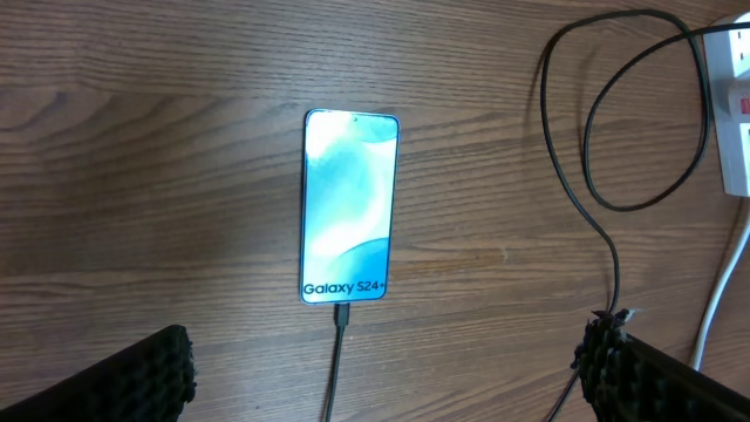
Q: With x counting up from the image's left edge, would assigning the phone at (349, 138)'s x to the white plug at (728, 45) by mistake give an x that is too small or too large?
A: too small
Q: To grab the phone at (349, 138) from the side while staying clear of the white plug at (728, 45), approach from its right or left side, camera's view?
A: left
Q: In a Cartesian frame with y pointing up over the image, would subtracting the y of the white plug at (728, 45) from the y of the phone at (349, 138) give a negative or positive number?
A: negative
